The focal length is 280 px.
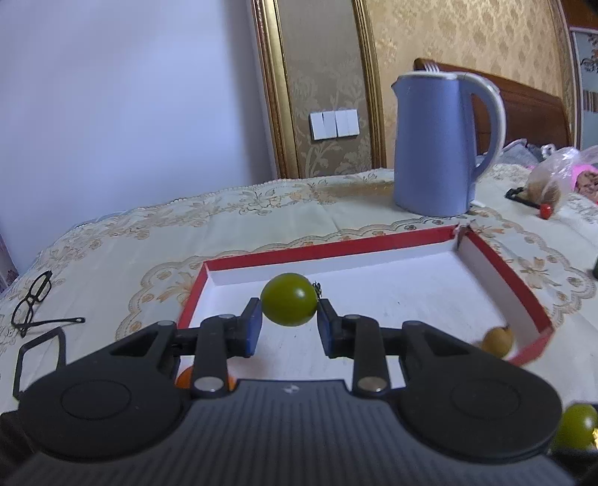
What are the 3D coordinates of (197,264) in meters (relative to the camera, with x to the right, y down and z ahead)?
(-0.132, 0.039, 0.375)

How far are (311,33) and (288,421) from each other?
39.32 inches

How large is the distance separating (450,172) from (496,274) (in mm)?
203

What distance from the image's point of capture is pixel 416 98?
1.189ft

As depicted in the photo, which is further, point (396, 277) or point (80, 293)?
point (80, 293)

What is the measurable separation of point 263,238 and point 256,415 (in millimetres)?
374

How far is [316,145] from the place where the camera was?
0.906 meters

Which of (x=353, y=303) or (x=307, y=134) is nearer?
(x=353, y=303)

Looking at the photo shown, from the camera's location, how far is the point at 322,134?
0.891m

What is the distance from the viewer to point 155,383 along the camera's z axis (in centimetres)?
5.7

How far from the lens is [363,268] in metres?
0.316

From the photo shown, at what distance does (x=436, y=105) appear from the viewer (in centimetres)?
34.7

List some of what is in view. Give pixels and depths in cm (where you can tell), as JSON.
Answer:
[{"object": "blue kettle", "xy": [441, 146], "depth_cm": 36.9}, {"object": "small brown fruit", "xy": [497, 340], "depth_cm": 16.5}, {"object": "red box", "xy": [502, 277], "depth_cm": 22.8}, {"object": "green tomato", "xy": [288, 299], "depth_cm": 14.0}, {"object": "orange fruit", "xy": [184, 378]}]

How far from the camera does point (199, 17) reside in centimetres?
68.7

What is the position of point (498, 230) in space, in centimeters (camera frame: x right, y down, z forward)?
(32.3, -1.1, 34.9)

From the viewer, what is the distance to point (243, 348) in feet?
0.315

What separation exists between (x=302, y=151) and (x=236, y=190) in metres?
0.348

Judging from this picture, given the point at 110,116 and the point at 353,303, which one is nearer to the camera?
the point at 353,303
